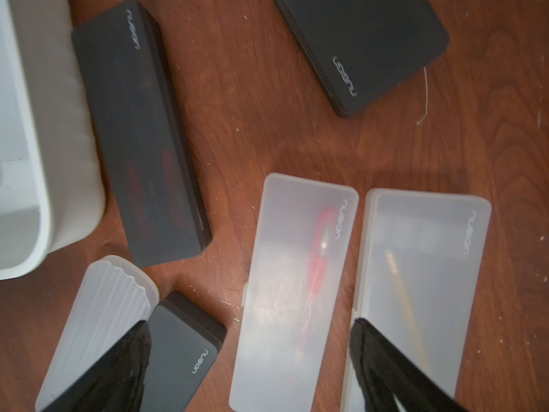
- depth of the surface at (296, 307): 19.5 cm.
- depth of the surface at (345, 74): 15.6 cm.
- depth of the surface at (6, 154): 20.8 cm.
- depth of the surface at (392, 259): 17.9 cm.
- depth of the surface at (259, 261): 18.9 cm.
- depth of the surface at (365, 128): 18.6 cm.
